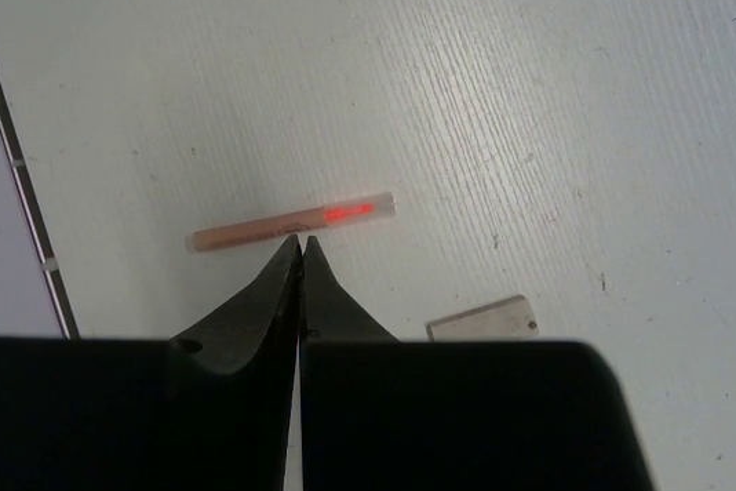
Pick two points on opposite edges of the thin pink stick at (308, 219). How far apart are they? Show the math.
Actual span ~ 11.9 cm
Opposite edges: (188, 244), (393, 202)
Span in pixels = sqrt((393 - 188)**2 + (244 - 202)**2) = 209 px
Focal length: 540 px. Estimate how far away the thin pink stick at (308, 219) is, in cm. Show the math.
Distance = focal length * actual span / span in pixels = 540 * 11.9 / 209 = 30.7 cm
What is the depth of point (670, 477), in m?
0.29
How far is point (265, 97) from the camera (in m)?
0.31
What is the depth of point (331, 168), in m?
0.30
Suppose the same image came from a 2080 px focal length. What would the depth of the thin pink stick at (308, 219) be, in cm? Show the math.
Distance = focal length * actual span / span in pixels = 2080 * 11.9 / 209 = 118.4 cm
